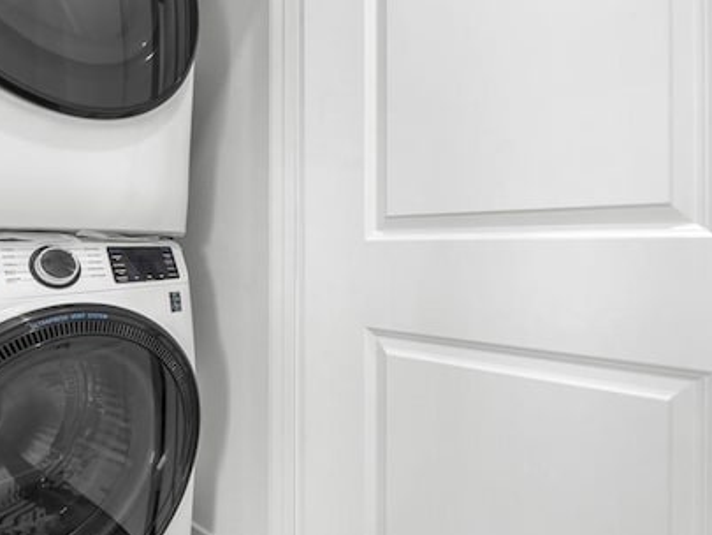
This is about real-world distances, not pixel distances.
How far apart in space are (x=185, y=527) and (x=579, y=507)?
0.78 m

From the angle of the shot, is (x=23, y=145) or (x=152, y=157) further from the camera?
(x=152, y=157)

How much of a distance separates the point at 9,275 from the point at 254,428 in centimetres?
68

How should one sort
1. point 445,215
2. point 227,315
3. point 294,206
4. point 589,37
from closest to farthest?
point 589,37
point 445,215
point 294,206
point 227,315

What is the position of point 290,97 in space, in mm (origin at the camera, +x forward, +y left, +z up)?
(985, 140, 355)

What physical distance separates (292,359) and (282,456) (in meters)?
0.21

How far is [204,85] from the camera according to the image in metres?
1.25

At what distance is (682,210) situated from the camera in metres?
0.68

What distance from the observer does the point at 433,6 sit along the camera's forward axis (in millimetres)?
828

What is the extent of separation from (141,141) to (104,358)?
0.42 metres

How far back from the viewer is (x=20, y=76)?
2.31 feet

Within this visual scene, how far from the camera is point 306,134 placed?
0.97 m

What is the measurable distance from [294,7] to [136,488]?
1017 mm

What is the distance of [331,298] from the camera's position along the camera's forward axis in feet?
3.15

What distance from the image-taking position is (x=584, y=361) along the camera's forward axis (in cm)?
75

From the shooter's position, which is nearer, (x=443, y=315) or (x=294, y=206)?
(x=443, y=315)

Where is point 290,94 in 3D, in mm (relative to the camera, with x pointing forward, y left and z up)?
(984, 140, 362)

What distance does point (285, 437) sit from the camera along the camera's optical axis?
103cm

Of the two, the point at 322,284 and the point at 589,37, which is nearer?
the point at 589,37

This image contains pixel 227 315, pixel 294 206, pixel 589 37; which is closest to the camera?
pixel 589 37

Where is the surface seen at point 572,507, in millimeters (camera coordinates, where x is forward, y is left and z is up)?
(766, -308, -348)

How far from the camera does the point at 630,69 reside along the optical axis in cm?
69

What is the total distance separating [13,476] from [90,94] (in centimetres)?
68
